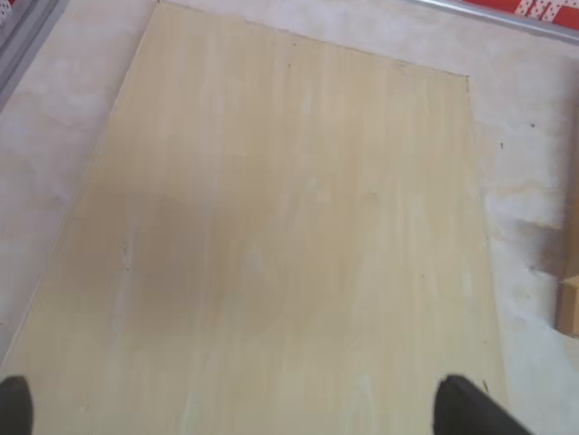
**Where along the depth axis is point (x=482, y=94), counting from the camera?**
437 mm

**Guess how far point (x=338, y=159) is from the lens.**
350 mm

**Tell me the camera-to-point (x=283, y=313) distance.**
291 mm

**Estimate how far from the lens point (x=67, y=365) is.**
247 mm

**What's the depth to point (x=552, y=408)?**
324 mm

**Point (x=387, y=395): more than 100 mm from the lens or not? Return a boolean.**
true

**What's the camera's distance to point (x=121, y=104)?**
313 mm

